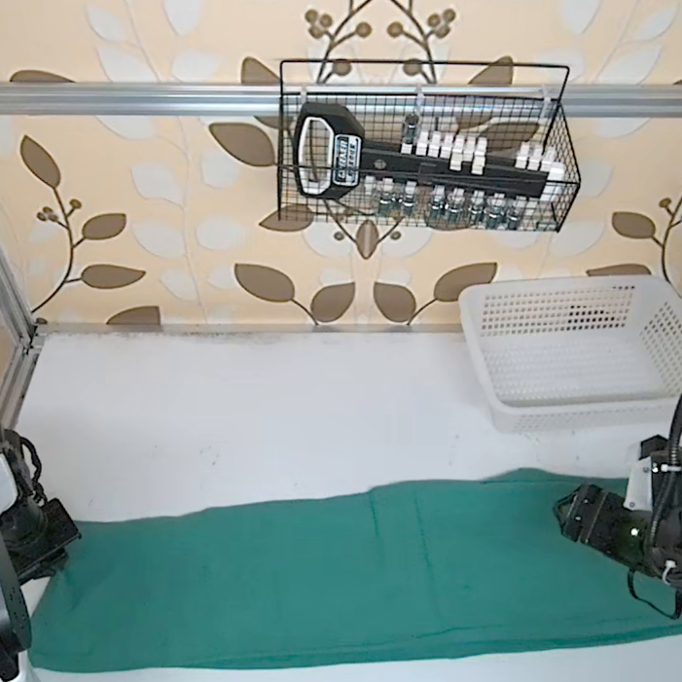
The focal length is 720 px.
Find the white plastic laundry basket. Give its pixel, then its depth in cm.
(607, 350), 119.8 cm
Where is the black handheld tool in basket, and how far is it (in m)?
(334, 155), 0.862 m
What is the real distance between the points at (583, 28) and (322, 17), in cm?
32.1
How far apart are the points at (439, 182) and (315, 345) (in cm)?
43.1
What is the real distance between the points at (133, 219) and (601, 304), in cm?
76.0
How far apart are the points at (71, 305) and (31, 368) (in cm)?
13.0
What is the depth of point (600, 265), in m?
1.168
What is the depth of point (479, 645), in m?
0.887
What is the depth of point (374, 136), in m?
0.864
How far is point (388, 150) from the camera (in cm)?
85.6
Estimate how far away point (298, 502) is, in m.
1.022
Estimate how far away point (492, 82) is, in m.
0.930
